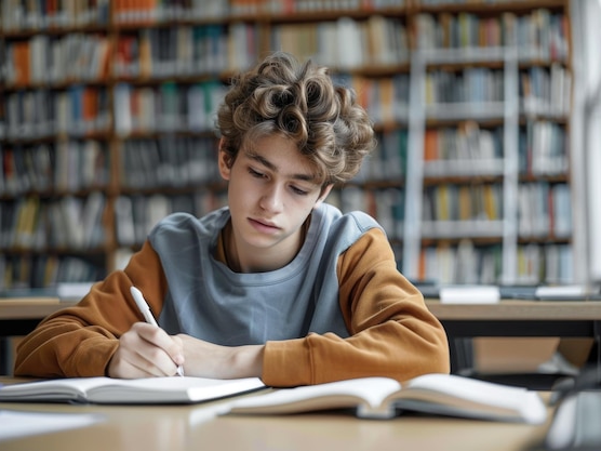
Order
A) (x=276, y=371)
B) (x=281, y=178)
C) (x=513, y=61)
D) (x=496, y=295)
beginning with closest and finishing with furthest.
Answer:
1. (x=276, y=371)
2. (x=281, y=178)
3. (x=496, y=295)
4. (x=513, y=61)

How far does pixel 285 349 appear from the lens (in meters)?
1.24

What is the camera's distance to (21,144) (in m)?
5.55

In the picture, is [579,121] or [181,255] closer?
[181,255]

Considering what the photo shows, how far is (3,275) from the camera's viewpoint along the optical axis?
18.0 feet

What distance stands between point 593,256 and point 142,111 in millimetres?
2901

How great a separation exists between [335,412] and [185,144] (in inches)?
176

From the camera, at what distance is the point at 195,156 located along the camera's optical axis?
526 centimetres

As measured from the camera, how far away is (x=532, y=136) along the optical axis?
4.98 m

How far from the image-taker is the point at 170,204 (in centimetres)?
532

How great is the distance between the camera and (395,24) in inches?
205

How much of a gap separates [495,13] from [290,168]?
13.2 feet

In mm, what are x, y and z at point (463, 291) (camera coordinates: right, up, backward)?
(392, -159, -2097)

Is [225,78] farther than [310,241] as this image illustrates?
Yes

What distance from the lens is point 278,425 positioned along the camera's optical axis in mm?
863

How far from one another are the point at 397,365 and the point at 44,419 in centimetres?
52

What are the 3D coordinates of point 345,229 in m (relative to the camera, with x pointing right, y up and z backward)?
(0.08, -0.01, -1.59)

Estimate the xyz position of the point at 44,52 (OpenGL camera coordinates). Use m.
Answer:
(-1.61, 1.09, -5.46)

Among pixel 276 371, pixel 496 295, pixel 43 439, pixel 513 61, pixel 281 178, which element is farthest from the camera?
pixel 513 61

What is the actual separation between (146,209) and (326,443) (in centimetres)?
466

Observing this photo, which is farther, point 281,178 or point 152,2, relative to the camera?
point 152,2

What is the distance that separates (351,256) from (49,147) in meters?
4.33

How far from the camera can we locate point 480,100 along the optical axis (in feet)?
16.5
